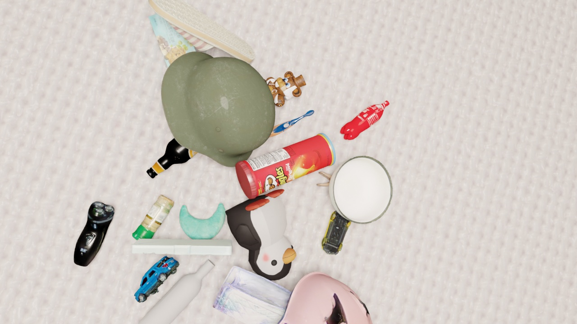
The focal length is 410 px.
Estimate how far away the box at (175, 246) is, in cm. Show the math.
Opposite edges: (132, 246), (232, 248)
Actual span ≈ 21.1 cm
Span in pixels = √((232 - 132)² + (248 - 246)²) = 100 px
Depth = focal length · actual span / span in pixels = 410 · 21.1 / 100 = 86.5 cm
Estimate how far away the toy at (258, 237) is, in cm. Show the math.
Opposite edges: (258, 195), (274, 280)
Actual span ≈ 19.0 cm
Span in pixels = √((274 - 258)² + (280 - 195)²) = 86 px
Depth = focal length · actual span / span in pixels = 410 · 19.0 / 86 = 90.6 cm
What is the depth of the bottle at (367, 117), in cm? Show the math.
Opposite edges: (343, 137), (389, 102)
Actual span ≈ 13.9 cm
Span in pixels = √((389 - 343)² + (137 - 102)²) = 58 px
Depth = focal length · actual span / span in pixels = 410 · 13.9 / 58 = 98.3 cm
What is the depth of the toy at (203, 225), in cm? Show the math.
Opposite edges: (179, 218), (225, 218)
Actual span ≈ 10.5 cm
Span in pixels = 225 - 179 = 46 px
Depth = focal length · actual span / span in pixels = 410 · 10.5 / 46 = 93.6 cm
